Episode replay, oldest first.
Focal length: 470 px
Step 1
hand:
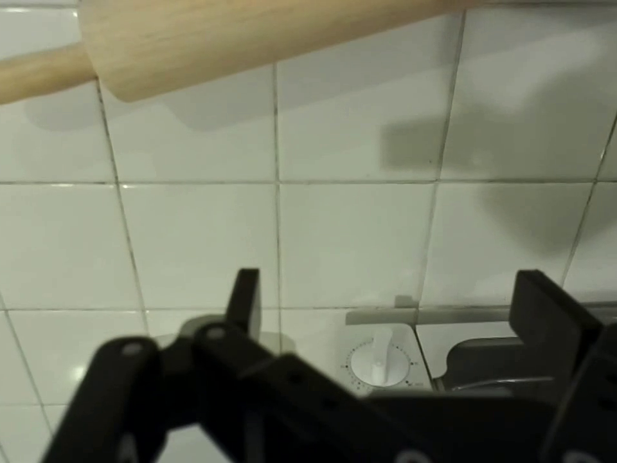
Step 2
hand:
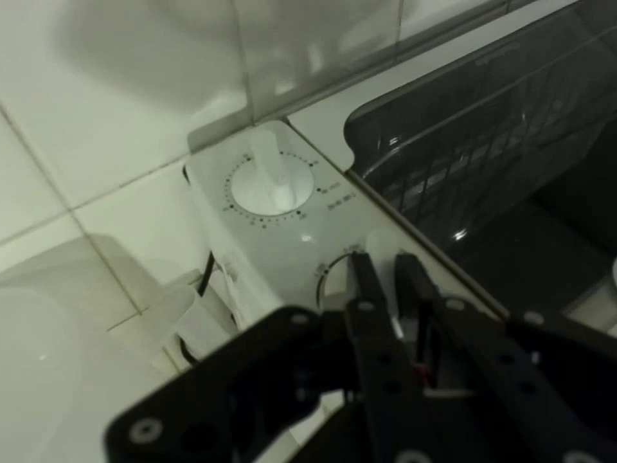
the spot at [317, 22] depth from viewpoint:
26.6 centimeters
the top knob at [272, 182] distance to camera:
21.7 centimeters
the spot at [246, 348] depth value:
10.8 centimeters
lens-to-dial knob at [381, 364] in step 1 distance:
30.8 centimeters
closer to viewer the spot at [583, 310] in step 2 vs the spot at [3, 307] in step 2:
the spot at [583, 310] in step 2
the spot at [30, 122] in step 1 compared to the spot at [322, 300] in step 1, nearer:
the spot at [30, 122] in step 1
